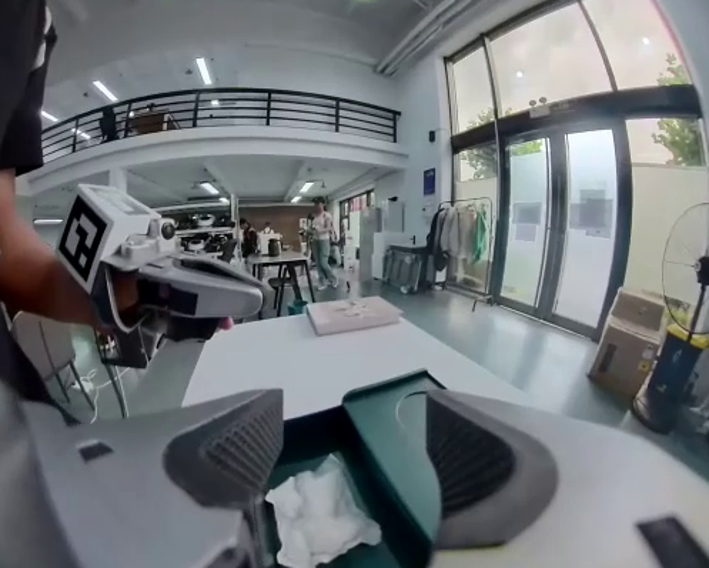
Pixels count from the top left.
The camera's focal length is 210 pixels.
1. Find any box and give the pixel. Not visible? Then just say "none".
(387, 454)
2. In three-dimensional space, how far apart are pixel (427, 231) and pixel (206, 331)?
Approximately 4.02 meters
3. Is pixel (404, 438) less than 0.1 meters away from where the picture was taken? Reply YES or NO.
NO
